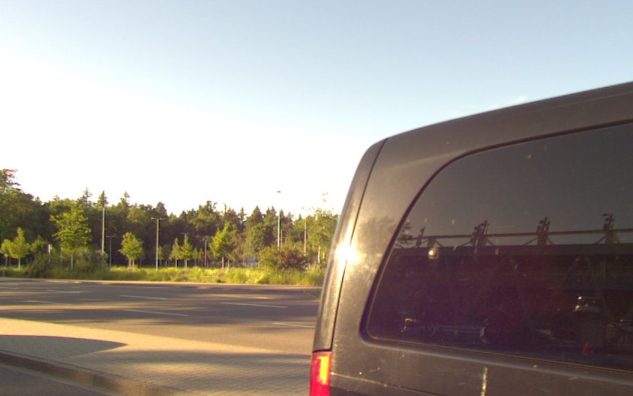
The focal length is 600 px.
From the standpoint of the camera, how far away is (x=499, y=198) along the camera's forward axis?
142cm

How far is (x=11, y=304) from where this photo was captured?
19.7 m

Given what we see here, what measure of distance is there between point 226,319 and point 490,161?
536 inches

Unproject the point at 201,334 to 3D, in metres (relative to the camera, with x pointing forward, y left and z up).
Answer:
(11.41, 2.24, -2.58)

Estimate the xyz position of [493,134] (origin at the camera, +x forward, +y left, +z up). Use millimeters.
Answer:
(1421, -409, 139)

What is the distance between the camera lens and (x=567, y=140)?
1348 millimetres

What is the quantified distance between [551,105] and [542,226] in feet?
0.88

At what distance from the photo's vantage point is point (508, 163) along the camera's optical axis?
1447 mm

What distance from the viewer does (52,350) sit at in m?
8.40

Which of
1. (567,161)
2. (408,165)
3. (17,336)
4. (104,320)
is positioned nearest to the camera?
(567,161)

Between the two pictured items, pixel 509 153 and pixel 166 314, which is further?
pixel 166 314

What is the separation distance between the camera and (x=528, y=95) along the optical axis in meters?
1.44

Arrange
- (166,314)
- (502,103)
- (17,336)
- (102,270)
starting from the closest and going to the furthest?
1. (502,103)
2. (17,336)
3. (166,314)
4. (102,270)

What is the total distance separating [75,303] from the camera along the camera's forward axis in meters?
20.7

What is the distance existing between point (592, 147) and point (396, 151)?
0.49 meters

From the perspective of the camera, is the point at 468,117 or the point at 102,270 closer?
the point at 468,117

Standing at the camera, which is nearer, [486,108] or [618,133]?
[618,133]

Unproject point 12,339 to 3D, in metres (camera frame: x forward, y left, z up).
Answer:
(9.54, 5.00, -2.26)

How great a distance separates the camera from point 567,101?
4.45 feet

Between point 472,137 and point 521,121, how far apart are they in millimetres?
130

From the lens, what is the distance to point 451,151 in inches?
59.1

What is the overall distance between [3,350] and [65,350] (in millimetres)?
927

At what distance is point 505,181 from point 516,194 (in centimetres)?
14
